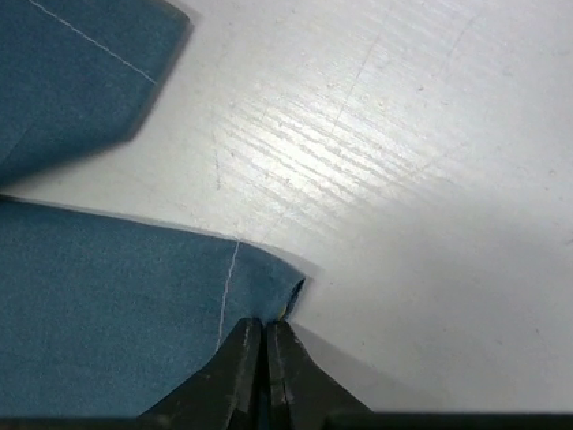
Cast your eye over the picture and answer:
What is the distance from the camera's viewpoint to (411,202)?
14.5cm

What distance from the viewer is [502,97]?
0.144 metres

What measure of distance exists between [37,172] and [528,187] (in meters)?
0.136

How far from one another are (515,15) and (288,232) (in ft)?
0.266

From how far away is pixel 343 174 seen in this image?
14.7 centimetres

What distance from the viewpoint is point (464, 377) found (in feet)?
0.466

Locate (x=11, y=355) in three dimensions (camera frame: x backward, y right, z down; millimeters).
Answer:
(-149, -80, 41)

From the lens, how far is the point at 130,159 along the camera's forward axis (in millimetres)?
154

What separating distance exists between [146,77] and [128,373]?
84mm

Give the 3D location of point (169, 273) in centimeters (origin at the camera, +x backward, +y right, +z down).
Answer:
(-15.0, -3.3, 1.7)

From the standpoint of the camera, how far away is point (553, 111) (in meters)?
0.142

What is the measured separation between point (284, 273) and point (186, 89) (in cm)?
5.8

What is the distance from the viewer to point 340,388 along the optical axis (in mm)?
91

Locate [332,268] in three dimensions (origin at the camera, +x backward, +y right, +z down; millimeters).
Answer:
(-147, 12, 15)

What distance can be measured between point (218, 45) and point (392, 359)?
0.098 metres

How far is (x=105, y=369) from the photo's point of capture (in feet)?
0.491

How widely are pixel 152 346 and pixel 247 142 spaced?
0.063 metres

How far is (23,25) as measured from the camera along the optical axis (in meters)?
0.149
